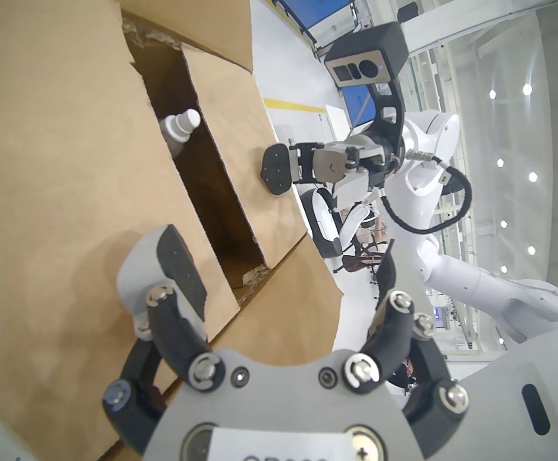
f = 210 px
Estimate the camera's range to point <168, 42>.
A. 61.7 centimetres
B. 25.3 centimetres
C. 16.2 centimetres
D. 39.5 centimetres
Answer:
C
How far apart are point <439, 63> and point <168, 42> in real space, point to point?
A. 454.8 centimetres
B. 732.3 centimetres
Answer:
B
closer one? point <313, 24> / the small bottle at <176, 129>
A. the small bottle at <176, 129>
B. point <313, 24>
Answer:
A
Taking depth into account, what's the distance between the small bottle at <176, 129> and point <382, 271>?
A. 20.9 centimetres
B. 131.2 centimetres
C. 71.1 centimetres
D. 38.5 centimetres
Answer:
A
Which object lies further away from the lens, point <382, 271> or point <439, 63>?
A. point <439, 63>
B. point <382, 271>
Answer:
A
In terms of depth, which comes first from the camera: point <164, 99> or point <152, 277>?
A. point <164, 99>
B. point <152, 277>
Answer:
B
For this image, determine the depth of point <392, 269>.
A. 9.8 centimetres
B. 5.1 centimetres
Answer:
A
